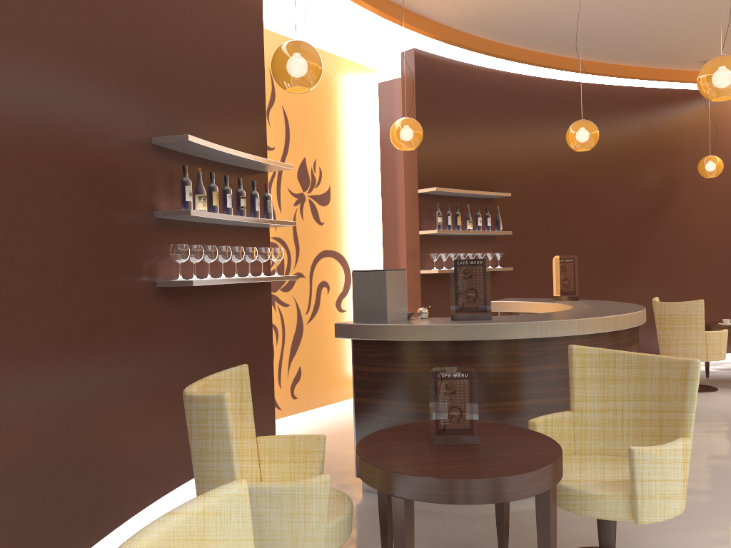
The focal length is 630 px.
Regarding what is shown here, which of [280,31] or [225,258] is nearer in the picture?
[225,258]

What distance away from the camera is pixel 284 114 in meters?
6.32

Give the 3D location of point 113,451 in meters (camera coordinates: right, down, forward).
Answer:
(-1.34, 0.95, 3.37)

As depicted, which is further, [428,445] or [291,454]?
[291,454]

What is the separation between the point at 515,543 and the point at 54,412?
236cm

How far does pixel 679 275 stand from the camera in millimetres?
8750

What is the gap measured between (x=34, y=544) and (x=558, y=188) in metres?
7.04

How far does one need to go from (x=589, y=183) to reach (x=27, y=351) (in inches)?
287

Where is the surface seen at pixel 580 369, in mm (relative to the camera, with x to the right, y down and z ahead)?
(1124, 498, 3306)

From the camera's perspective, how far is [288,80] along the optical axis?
11.8ft

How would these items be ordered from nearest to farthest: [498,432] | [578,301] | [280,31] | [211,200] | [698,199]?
[498,432] < [211,200] < [578,301] < [280,31] < [698,199]

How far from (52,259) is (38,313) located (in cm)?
27

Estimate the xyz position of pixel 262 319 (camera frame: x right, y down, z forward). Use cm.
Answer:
(-81, 36, 498)

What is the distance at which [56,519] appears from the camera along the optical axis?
9.44 ft

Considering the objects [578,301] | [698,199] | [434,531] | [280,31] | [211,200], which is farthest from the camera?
[698,199]

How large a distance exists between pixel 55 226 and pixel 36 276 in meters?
0.28

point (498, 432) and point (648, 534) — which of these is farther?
point (648, 534)

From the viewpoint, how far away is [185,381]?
4113 millimetres

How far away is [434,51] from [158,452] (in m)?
5.32

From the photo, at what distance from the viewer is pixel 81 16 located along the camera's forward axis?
10.5 feet

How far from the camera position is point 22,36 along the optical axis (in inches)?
107

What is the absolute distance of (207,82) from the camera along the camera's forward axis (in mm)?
4425

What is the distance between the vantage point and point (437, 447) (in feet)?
8.85
